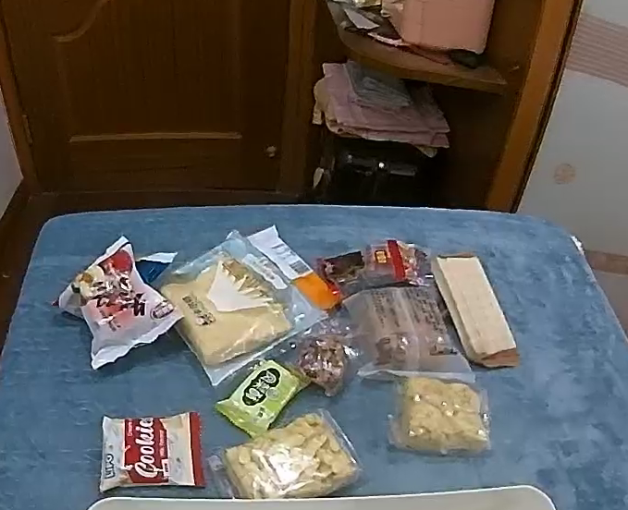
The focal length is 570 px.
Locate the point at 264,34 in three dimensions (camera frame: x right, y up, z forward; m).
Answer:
(-0.117, 0.630, 1.530)

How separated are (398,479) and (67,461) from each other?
0.273 meters

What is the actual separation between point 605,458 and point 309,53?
4.412 ft

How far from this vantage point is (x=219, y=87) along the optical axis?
162.9cm

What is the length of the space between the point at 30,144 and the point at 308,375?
1.554 metres

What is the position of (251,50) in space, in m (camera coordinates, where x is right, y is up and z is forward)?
(-0.157, 0.593, 1.556)

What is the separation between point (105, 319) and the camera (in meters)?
0.472

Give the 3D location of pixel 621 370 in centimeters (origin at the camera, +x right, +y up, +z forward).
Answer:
(34.3, -10.5, 55.5)

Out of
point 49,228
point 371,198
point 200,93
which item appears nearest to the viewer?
point 49,228

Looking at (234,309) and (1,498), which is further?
(234,309)

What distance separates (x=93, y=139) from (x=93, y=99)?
143 mm

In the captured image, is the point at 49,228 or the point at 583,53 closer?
the point at 49,228

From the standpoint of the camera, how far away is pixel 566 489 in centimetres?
44.2

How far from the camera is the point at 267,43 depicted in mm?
1548

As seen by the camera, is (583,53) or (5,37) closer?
(583,53)

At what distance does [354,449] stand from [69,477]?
0.772 ft

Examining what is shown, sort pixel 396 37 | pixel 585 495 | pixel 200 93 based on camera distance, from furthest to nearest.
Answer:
pixel 200 93, pixel 396 37, pixel 585 495

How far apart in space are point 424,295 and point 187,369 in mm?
237

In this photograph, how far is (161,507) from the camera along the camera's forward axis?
31.8 cm

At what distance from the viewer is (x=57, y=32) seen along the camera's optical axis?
4.701 ft

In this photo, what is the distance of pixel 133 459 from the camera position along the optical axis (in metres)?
0.402

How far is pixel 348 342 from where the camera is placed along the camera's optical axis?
0.515 meters

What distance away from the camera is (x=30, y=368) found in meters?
0.471
